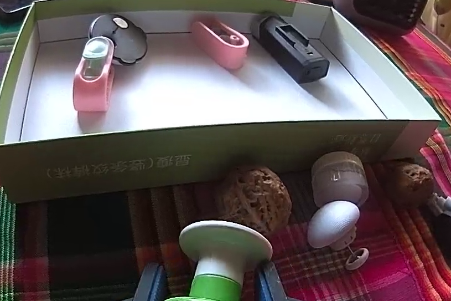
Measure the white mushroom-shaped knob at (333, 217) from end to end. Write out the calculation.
Physical span ≈ 1.8 cm
Edge pixels: (332, 245), (334, 201)
Span in pixels = √((334 - 332)² + (245 - 201)²) = 44 px
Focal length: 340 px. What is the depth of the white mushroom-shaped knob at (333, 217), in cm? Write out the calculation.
Depth = focal length · physical span / span in pixels = 340 · 1.8 / 44 = 13.9 cm
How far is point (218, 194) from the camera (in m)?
0.143
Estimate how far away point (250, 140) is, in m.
0.142
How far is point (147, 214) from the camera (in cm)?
14.6
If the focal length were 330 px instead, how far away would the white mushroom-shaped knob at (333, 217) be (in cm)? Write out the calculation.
Depth = focal length · physical span / span in pixels = 330 · 1.8 / 44 = 13.5 cm
